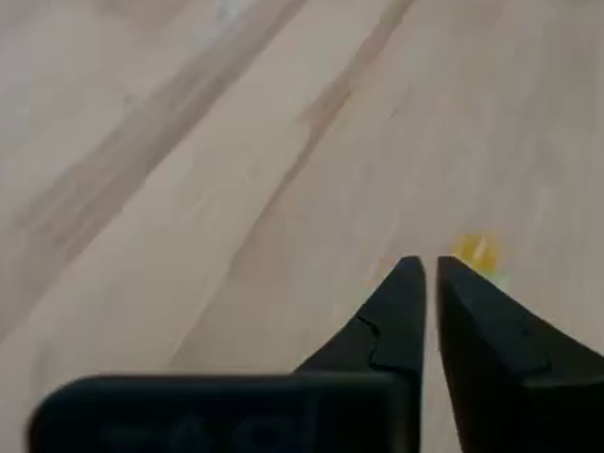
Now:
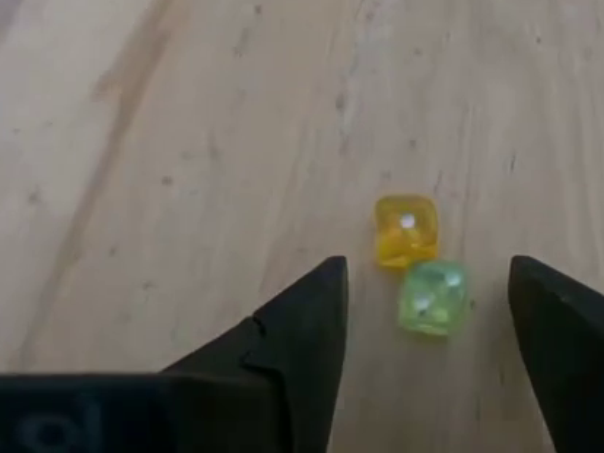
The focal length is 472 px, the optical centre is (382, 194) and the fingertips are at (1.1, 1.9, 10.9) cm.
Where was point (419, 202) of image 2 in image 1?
[487, 239]
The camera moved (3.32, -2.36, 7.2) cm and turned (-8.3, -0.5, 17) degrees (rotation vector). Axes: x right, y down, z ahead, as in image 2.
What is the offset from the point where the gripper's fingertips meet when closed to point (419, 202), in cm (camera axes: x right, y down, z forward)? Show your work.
In image 1: (487, 239)
Lens distortion: small
With the camera's turn undone = (487, 239) rotated by (8.3, 0.5, -17) degrees = (490, 138)
Disparity in x = 490 - 419 = 71 px
Pixels from centre = 490 - 382 = 108 px
Depth = (focal length * move right - pixels from centre * move ahead) / disparity = (472 * 3.32 - 108 * 7.2) / 71 = (1567.04 - 777.6) / 71 = 789.44 / 71 = 11.1 cm
Right of the camera = (x - centre x) * depth / focal length = (419 - 382) * 11.1 / 472 = 0.9 cm
Down from the camera = (y - centre y) * depth / focal length = (202 - 194) * 11.1 / 472 = 0.2 cm
Offset = (right, down, depth) - fingertips = (0.9, 0.2, 11.1) - (1.1, 1.9, 10.9) = (-0.2, -1.7, 0.2) cm
Between the fingers? maybe
